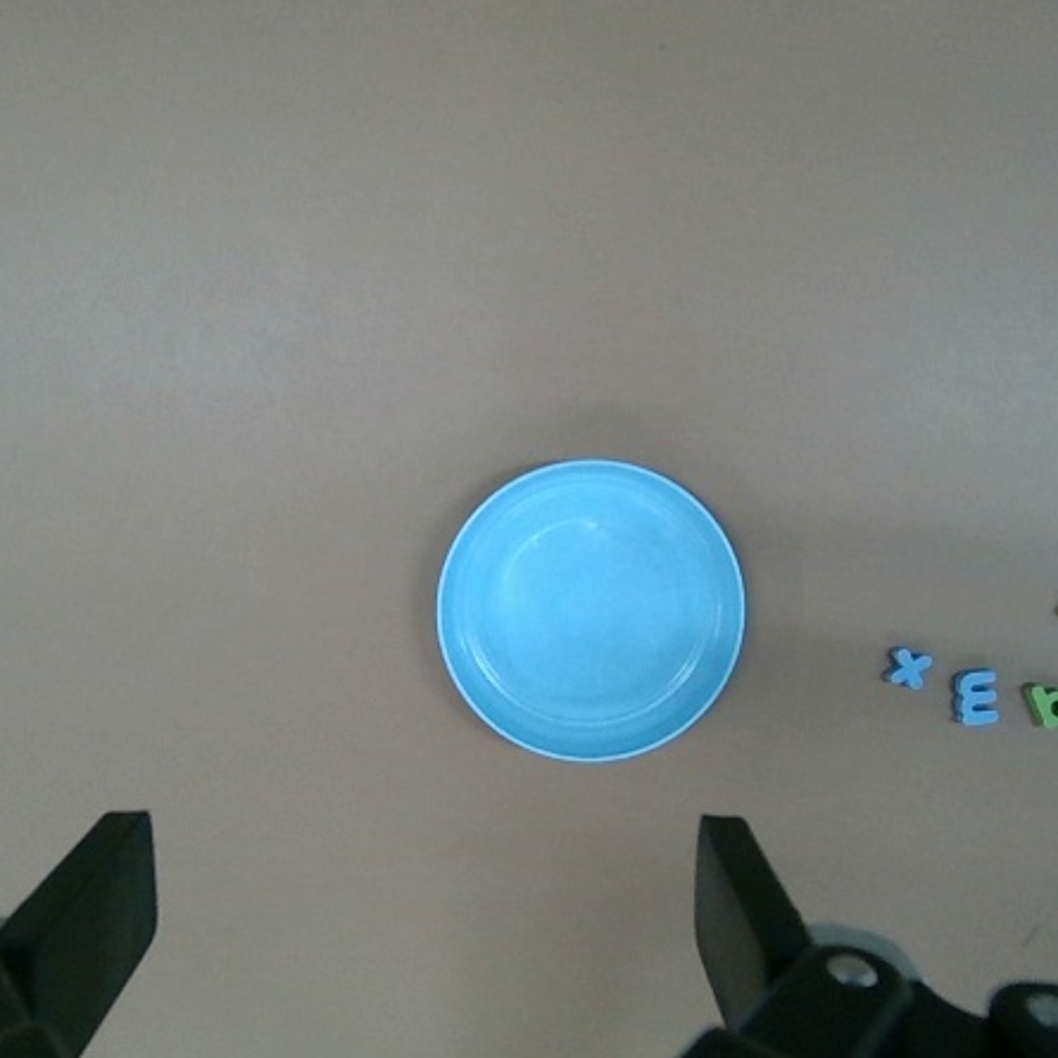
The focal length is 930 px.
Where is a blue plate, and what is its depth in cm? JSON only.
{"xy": [593, 609], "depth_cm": 61.9}
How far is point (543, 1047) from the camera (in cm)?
65.5
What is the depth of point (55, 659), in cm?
63.4
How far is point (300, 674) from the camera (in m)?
0.632
